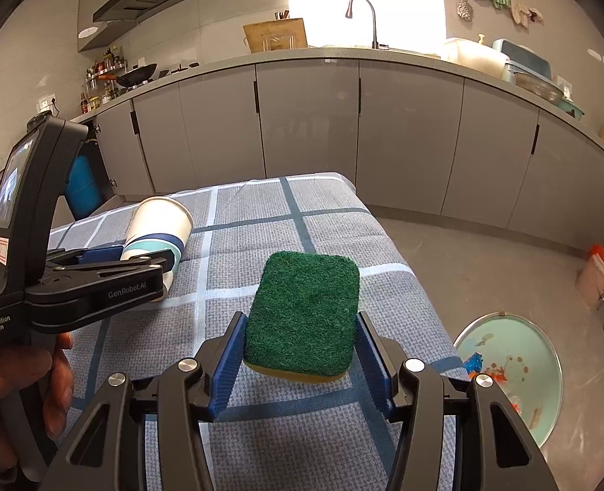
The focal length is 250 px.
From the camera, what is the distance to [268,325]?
11.3 centimetres

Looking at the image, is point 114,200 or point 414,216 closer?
point 414,216

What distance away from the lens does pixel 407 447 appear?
4.1 centimetres

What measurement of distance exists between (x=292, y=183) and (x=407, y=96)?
77.7 centimetres

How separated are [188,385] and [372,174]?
1.10 metres

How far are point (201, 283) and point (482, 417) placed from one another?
0.22 m

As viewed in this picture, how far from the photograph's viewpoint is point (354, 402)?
12.9 centimetres

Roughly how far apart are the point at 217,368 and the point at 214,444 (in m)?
0.09

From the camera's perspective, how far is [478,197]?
942 mm

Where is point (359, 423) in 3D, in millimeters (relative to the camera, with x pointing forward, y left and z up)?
(118, -34, -104)

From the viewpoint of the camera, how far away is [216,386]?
0.219ft

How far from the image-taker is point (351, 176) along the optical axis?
42.48 inches

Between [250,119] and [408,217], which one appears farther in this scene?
[408,217]

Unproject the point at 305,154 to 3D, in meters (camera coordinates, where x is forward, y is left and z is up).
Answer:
(1.069, -0.014, 0.405)

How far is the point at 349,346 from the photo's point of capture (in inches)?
4.10

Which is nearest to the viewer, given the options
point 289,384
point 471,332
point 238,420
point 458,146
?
point 238,420

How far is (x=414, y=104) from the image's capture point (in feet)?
2.63

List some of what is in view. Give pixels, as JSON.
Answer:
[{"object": "light blue trash bin", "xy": [508, 374]}, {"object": "pink bucket", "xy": [596, 273]}]
